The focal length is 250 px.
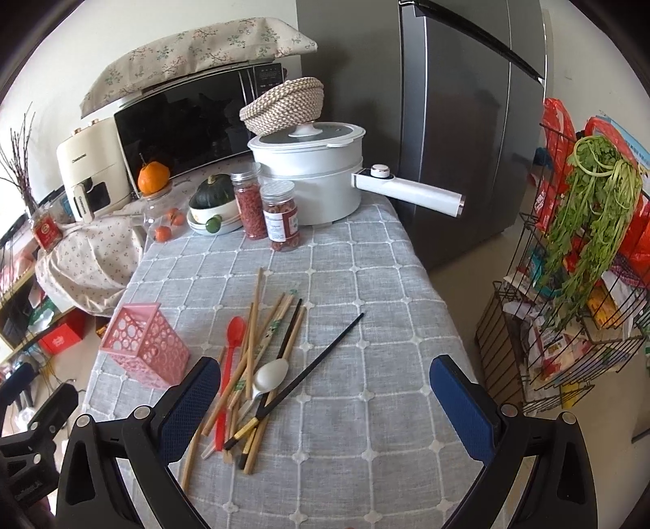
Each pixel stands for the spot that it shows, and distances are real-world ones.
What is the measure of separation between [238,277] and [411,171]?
44.7 cm

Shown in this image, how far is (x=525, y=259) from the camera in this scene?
0.429m

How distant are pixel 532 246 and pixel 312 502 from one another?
0.578 metres

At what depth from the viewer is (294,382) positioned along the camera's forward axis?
0.899 feet

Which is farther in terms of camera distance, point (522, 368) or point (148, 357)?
point (522, 368)

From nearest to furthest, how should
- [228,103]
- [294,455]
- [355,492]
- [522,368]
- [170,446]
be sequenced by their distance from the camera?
[170,446] < [355,492] < [294,455] < [522,368] < [228,103]

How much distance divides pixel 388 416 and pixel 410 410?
2.6cm

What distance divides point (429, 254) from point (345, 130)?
462 mm

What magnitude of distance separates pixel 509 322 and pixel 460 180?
1.328 feet

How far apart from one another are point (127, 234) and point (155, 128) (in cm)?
29.9

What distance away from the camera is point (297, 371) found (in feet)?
0.964

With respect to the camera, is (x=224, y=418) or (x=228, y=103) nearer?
(x=224, y=418)

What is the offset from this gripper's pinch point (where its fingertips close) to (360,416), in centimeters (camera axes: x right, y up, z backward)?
(3.6, -10.6, -11.8)

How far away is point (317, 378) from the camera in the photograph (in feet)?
0.938

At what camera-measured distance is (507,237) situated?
98.1 centimetres

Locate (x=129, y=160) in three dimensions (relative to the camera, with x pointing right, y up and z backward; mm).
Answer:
(-496, 315, -422)

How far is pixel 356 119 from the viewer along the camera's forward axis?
1.960 ft

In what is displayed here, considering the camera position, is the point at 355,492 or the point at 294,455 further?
the point at 294,455

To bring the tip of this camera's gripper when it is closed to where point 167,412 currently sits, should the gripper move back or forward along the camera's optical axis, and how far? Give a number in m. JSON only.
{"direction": "back", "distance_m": 0.067}

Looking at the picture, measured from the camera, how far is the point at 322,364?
0.299 meters

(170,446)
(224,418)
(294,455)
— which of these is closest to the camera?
(170,446)

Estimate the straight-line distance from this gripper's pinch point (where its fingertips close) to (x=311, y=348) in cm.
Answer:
19.3

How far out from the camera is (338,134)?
421 millimetres

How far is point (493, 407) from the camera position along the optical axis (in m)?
0.063

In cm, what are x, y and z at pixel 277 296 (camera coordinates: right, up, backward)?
(-7.7, -1.5, -38.4)

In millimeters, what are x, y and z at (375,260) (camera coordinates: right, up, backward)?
(84, 44, -421)

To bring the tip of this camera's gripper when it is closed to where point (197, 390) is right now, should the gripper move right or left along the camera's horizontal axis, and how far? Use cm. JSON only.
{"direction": "left", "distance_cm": 5.1}
